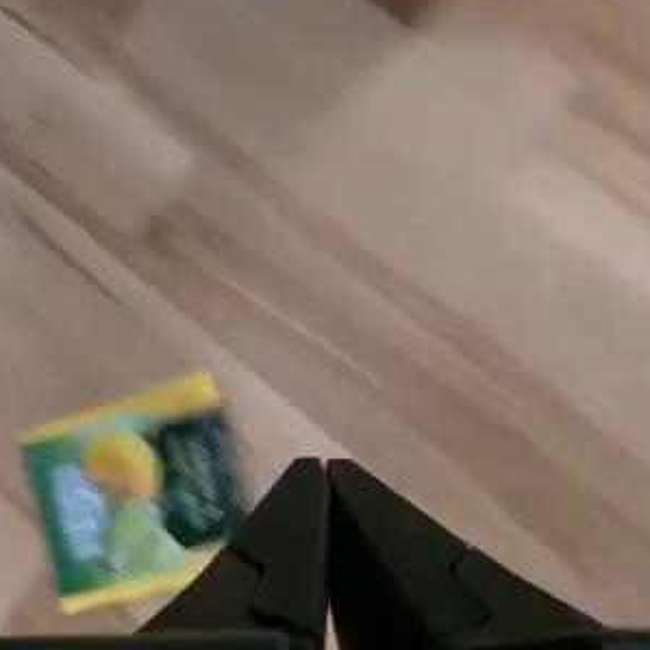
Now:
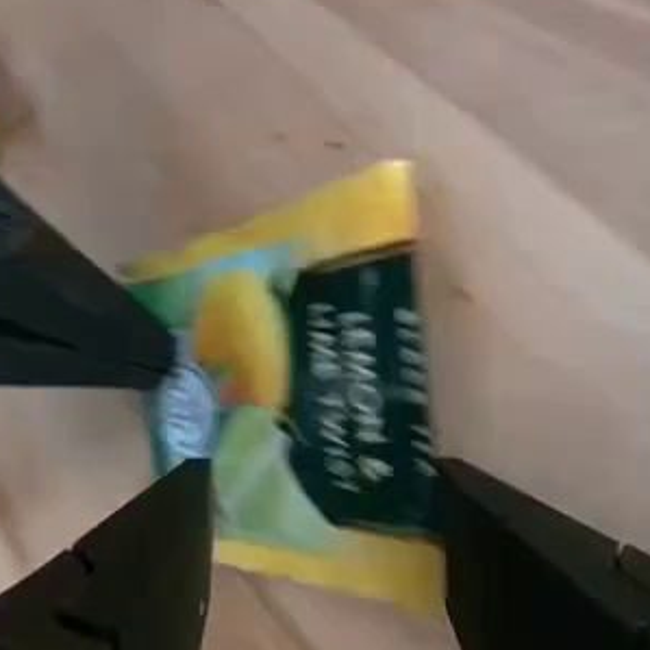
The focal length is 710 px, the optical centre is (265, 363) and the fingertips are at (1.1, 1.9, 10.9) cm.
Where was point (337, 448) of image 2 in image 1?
[191, 509]
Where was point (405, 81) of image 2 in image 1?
[209, 341]
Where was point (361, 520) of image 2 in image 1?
[204, 543]
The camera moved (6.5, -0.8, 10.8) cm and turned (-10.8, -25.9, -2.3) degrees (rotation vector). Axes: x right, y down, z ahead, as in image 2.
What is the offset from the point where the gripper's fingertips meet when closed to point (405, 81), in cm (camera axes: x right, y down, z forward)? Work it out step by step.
In image 1: (209, 341)
Lens distortion: small
Corrected for the turn = (209, 341) rotated by (10.8, 25.9, 2.3) degrees = (551, 200)
Disparity in x = 551 - 405 = 146 px
Pixels from centre = 551 - 265 = 286 px
Depth = (focal length * move right - pixels from centre * move ahead) / disparity = (710 * 6.5 - 286 * 10.8) / 146 = (4615 - 3088.8) / 146 = 1526.2 / 146 = 10.5 cm
Right of the camera = (x - centre x) * depth / focal length = (405 - 265) * 10.5 / 710 = 2.1 cm
Down from the camera = (y - centre y) * depth / focal length = (81 - 363) * 10.5 / 710 = -4.2 cm
Offset = (right, down, depth) - fingertips = (2.1, -4.2, 10.5) - (1.1, 1.9, 10.9) = (1.0, -6.1, -0.4) cm
Is that point where the fingertips would close? no
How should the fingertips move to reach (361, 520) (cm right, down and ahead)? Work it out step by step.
In image 1: (204, 543)
Lens distortion: small
Corrected for the turn = (204, 543) rotated by (10.8, 25.9, 2.3) degrees = (530, 414)
Disparity in x = 530 - 361 = 169 px
Pixels from centre = 530 - 265 = 265 px
Depth = (focal length * move right - pixels from centre * move ahead) / disparity = (710 * 6.5 - 265 * 10.8) / 169 = (4615 - 2862) / 169 = 1753 / 169 = 10.4 cm
Right of the camera = (x - centre x) * depth / focal length = (361 - 265) * 10.4 / 710 = 1.4 cm
Down from the camera = (y - centre y) * depth / focal length = (520 - 363) * 10.4 / 710 = 2.3 cm
Offset = (right, down, depth) - fingertips = (1.4, 2.3, 10.4) - (1.1, 1.9, 10.9) = (0.3, 0.4, -0.5) cm
Is that point where the fingertips would close? yes
